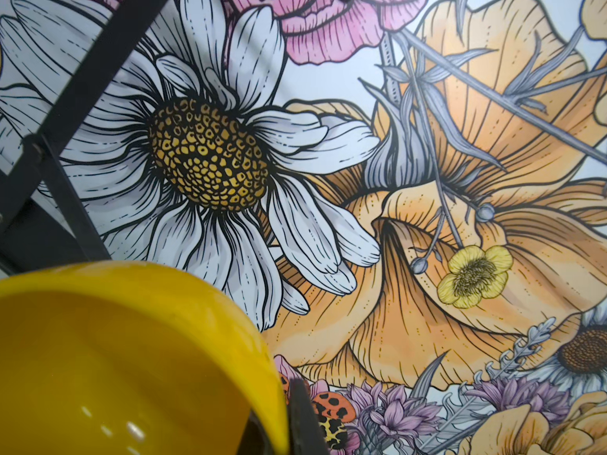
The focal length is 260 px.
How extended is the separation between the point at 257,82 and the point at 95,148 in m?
0.148

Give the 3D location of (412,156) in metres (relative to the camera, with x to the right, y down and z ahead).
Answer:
(0.085, -0.052, 0.220)

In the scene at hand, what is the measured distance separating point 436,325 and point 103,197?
334 mm

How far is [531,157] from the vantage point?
0.223 metres

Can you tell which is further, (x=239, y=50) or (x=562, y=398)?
(x=562, y=398)

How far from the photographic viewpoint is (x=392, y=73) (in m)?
0.204

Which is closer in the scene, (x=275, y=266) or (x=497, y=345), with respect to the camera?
(x=275, y=266)

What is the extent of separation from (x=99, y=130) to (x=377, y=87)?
8.85 inches

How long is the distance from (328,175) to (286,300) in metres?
0.119

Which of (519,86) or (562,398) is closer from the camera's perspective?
(519,86)

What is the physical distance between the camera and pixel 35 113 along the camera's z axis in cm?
20.5

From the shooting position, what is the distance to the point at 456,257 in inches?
9.63

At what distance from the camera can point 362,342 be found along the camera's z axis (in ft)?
0.884

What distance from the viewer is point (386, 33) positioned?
0.648 feet

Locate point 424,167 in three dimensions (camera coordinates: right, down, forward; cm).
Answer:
(9.6, -4.4, 22.3)

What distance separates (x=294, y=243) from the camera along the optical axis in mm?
239

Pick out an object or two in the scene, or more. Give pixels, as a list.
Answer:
- plain yellow bowl [95,360]

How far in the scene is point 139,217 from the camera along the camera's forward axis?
0.231 meters
